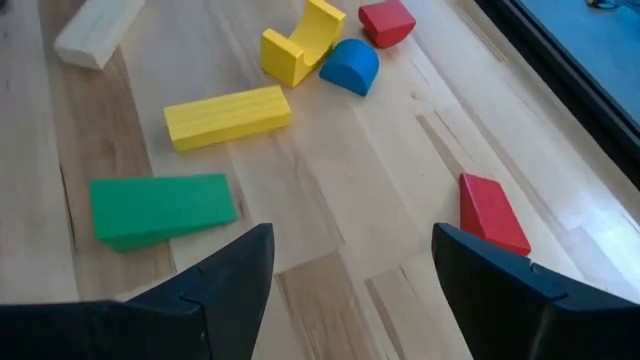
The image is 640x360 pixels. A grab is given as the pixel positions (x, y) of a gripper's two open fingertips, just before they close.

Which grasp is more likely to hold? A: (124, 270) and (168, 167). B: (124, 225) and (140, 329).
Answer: A

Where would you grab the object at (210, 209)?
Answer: [[165, 168], [182, 255]]

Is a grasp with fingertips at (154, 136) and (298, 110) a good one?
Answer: Yes

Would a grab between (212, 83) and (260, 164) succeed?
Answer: Yes

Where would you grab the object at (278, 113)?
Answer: [[221, 94], [241, 152]]

